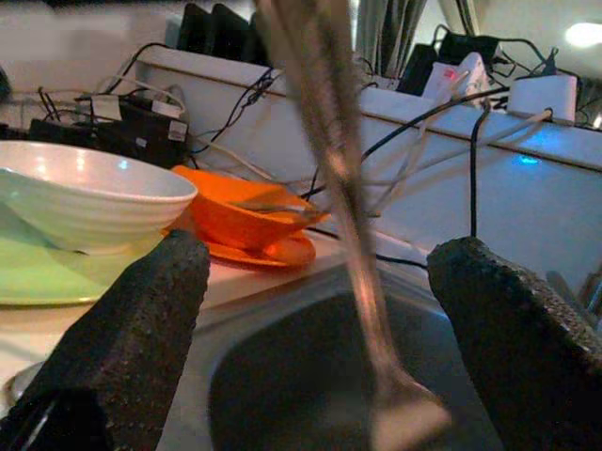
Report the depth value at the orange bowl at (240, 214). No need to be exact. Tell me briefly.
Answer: Somewhere near 0.37m.
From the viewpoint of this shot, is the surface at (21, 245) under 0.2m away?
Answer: no
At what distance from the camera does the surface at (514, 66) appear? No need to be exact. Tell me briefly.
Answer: Its depth is about 0.53m.
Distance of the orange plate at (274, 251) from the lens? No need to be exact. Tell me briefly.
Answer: Roughly 0.43m from the viewpoint.
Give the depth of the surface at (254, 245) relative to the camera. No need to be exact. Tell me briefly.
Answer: 0.42m, roughly.
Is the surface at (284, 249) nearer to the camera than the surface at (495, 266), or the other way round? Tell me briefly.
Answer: The surface at (495, 266) is closer.
